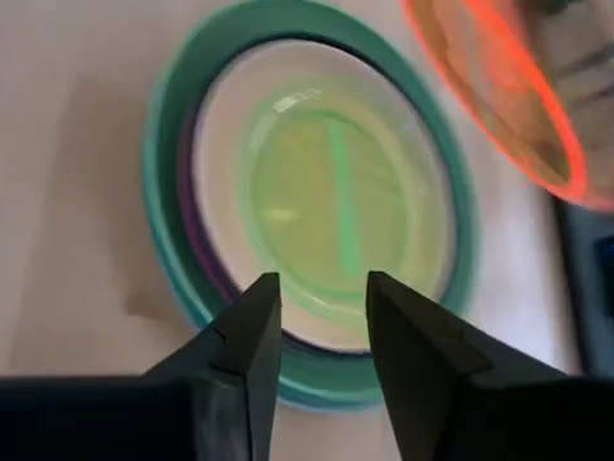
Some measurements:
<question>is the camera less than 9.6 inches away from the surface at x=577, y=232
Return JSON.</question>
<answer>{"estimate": false}</answer>
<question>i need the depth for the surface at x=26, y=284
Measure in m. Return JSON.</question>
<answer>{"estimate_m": 0.183}</answer>
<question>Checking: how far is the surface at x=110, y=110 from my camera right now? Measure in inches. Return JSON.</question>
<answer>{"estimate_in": 9.0}</answer>
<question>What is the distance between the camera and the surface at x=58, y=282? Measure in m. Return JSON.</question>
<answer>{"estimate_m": 0.191}</answer>
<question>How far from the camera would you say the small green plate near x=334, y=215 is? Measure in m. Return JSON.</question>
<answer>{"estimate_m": 0.251}</answer>
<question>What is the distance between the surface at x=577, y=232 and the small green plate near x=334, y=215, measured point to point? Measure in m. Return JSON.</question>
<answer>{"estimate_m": 0.404}</answer>
